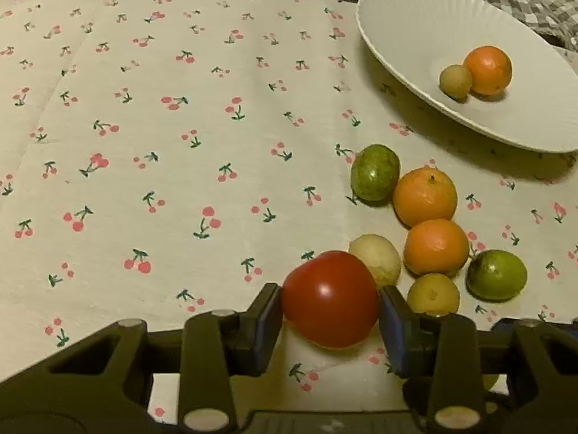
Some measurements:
> Can you tell me if the red tomato at (330, 298) is right or left of the cherry-print cloth at (107, 152) in this shot?
Right
> Using the red tomato at (330, 298) as the baseline, is the cherry-print cloth at (107, 152) farther from the camera or closer to it?
Farther
> With the cherry-print cloth at (107, 152) as the fixed target, is the red tomato at (330, 298) moved down or up in the image?
Up
> Would a finger opening of 1.5 cm be too small for the red tomato at (330, 298)? Reply YES or NO.
YES
